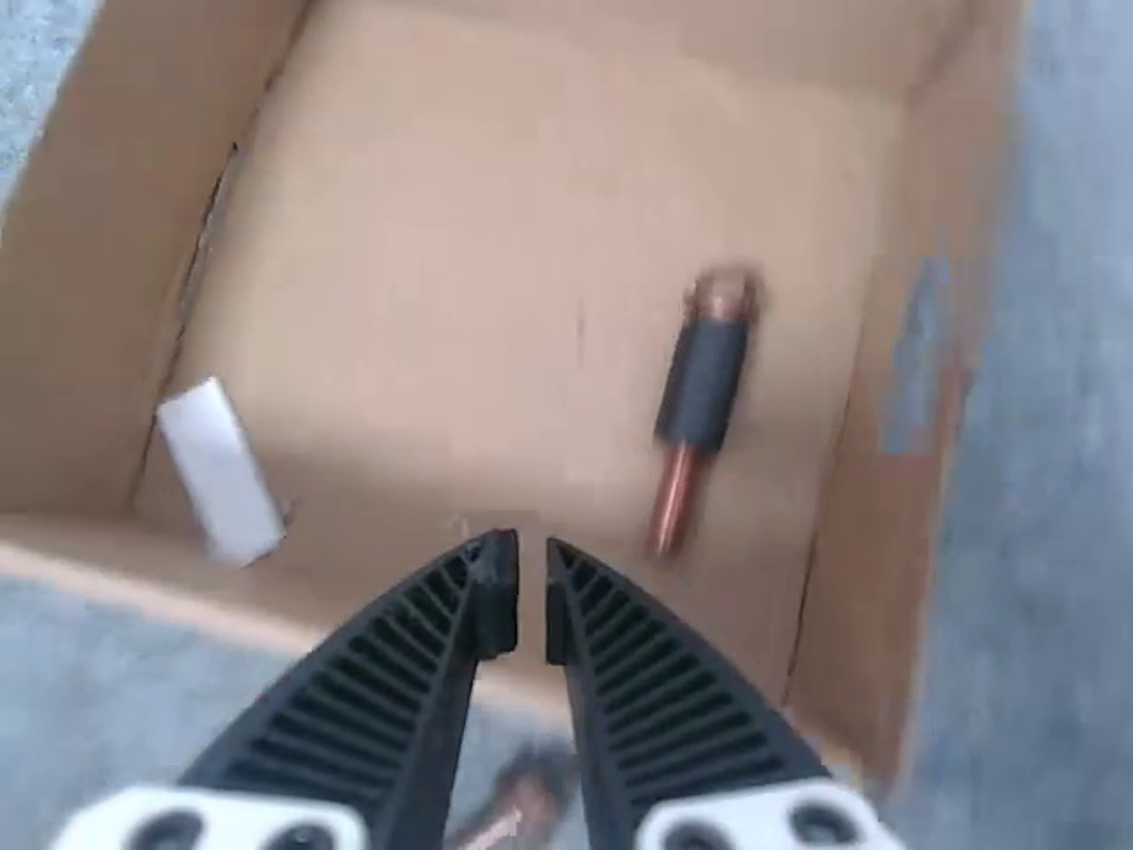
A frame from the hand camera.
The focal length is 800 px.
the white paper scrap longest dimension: 2.0 inches
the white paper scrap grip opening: 0.8 inches
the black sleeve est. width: 0.7 inches
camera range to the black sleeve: 7.9 inches
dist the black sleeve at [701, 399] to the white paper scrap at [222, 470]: 5.1 inches
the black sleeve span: 1.3 inches
